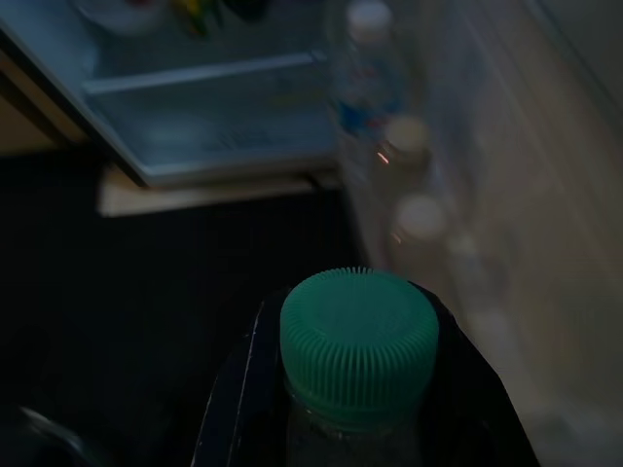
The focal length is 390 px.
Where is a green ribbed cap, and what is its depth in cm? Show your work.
Pixel: (360, 330)
Edge pixels: (359, 269), (359, 430)
Size in the image = 430 - 269 = 161 px
True size ≈ 2.9 cm
Depth = focal length × true size / size in the image = 390 × 2.9 / 161 = 7.0 cm
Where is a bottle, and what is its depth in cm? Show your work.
Pixel: (371, 78)
Edge pixels: (333, 94), (408, 85)
Size in the image = √((408 - 333)² + (94 - 85)²) = 76 px
True size ≈ 6.5 cm
Depth = focal length × true size / size in the image = 390 × 6.5 / 76 = 33.4 cm
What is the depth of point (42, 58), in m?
0.532
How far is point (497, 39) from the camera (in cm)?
26.9
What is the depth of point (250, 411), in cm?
6.2
